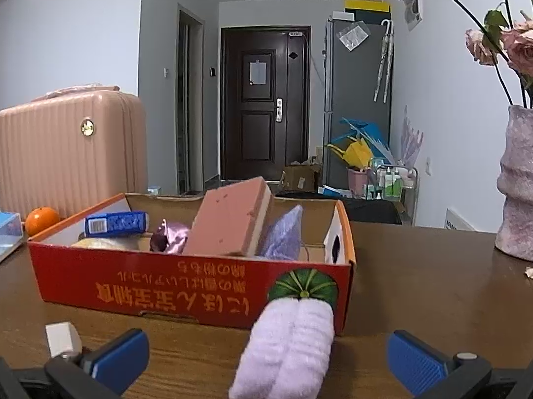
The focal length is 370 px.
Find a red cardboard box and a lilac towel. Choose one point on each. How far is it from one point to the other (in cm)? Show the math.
Red cardboard box: at (220, 291), depth ~ 30.7 cm
Lilac towel: at (283, 365), depth ~ 21.4 cm
Offset across the image ~ 6.0 cm
Depth offset = 30.7 - 21.4 = 9.3 cm
Distance = sqrt(offset across the image**2 + depth offset**2) = sqrt(6.0**2 + 9.3**2) = 11.1 cm
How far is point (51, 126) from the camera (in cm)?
52.0
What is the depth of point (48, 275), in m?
0.330
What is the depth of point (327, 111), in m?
2.849
